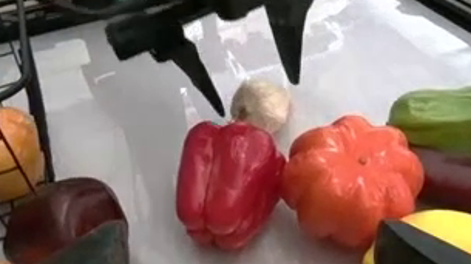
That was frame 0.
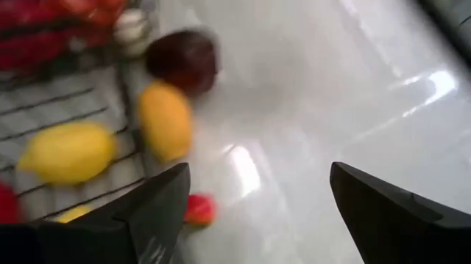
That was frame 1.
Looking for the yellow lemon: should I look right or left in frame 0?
right

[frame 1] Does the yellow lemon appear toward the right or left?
left

